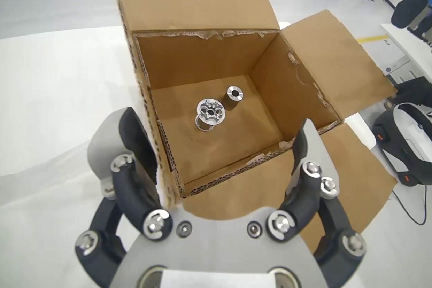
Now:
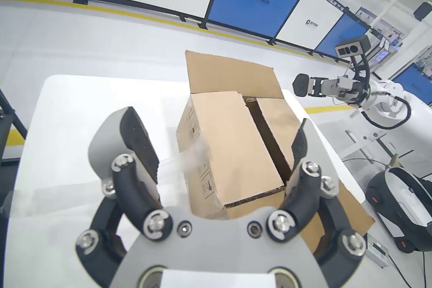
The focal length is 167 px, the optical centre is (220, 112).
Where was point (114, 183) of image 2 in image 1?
on the gripper
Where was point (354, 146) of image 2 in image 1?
hidden
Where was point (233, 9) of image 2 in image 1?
out of view
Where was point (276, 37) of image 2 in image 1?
out of view
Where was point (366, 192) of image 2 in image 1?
[373, 132]
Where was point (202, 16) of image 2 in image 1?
out of view
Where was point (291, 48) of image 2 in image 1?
out of view
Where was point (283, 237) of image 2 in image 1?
on the gripper
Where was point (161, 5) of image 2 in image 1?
out of view
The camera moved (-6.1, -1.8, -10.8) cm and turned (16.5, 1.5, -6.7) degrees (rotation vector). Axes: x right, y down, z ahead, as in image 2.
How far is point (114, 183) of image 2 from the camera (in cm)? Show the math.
Same point in image 1: it moves with the camera, so can't triangulate
Estimated depth ≈ 6.8 cm
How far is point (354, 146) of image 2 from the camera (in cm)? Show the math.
Same point in image 1: hidden, so can't triangulate
Estimated depth ≈ 151.4 cm
